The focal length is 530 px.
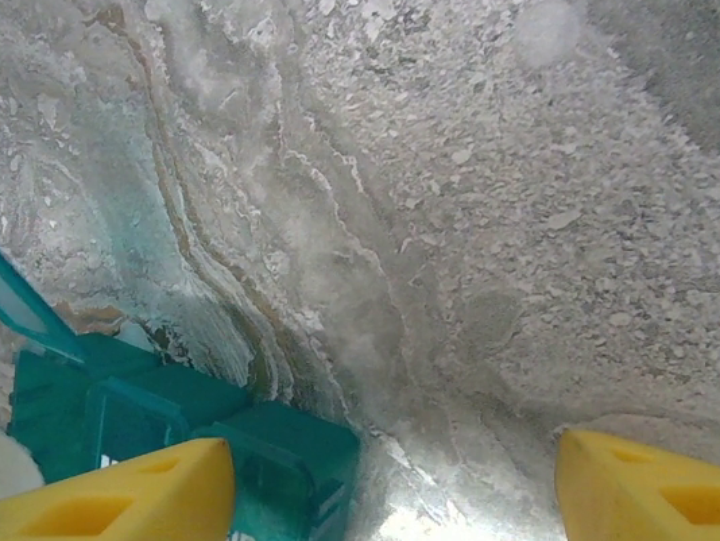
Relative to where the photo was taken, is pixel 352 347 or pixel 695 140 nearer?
pixel 695 140

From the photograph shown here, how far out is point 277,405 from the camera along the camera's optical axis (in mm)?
120

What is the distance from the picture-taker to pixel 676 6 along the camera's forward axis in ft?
0.278

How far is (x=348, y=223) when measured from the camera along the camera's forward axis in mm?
114

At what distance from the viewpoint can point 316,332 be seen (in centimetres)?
11.9

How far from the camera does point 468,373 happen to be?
10.4 centimetres

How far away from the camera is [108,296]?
5.81 inches

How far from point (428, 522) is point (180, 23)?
0.130 metres

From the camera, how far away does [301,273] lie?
0.120 m

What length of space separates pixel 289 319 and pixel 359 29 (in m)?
0.065

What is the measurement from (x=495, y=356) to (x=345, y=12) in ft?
0.257

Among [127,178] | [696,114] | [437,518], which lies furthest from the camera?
[127,178]

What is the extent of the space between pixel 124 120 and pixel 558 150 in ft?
0.364

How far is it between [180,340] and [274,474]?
0.054 metres

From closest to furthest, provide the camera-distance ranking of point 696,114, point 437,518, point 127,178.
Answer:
point 696,114 → point 437,518 → point 127,178

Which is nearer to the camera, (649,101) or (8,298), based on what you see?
(649,101)

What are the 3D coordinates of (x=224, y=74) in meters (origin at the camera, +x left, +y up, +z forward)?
(0.032, 0.047, 0.126)

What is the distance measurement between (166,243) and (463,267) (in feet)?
0.255

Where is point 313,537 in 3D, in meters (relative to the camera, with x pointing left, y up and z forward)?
(0.009, -0.049, 0.098)

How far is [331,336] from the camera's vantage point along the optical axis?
118 millimetres

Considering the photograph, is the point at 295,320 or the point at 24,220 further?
the point at 24,220

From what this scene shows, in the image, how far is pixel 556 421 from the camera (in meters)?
0.097

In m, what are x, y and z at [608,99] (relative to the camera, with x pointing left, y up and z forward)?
(-0.044, 0.030, 0.090)
